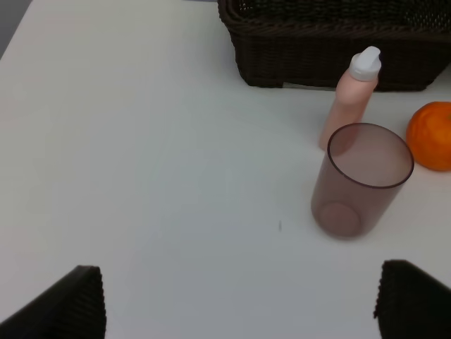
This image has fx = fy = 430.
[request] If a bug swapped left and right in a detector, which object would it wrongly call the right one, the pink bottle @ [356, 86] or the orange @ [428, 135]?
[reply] The pink bottle
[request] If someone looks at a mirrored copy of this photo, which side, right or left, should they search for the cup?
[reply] Left
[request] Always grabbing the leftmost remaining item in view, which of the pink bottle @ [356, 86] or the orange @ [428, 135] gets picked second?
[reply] The orange
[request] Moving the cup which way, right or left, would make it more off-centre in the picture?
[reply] Right
